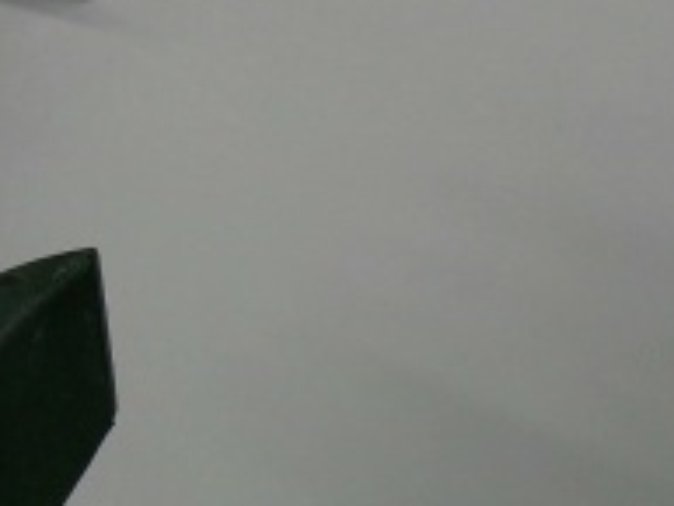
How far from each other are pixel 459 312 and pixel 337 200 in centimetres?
5.9

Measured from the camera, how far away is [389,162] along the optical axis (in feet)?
0.82

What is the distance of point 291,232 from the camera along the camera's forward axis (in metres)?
0.24

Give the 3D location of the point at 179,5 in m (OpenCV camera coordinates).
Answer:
(-0.069, -0.110, 0.337)

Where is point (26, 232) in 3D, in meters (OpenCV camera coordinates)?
(-0.101, -0.007, 0.257)

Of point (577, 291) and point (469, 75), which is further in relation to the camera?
point (469, 75)

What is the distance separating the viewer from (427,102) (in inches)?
10.48

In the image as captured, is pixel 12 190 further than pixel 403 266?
Yes

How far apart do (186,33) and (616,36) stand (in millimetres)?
174

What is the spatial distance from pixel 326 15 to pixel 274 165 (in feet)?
0.30

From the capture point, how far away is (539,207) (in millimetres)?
225

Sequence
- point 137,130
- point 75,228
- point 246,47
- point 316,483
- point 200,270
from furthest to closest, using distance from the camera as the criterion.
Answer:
point 246,47 → point 137,130 → point 75,228 → point 200,270 → point 316,483

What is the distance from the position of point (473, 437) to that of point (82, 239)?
142mm

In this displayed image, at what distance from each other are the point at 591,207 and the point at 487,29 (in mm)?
101

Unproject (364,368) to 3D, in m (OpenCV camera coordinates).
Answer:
(0.008, 0.030, 0.200)

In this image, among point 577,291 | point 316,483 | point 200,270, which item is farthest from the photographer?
point 200,270

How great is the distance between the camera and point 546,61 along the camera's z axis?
0.27 m

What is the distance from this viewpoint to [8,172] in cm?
27.9

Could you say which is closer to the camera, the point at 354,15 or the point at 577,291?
the point at 577,291

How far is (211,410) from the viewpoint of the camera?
200 mm

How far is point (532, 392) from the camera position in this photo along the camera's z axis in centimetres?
18.7

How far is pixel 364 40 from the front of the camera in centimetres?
29.7

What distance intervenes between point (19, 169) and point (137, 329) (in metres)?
0.10
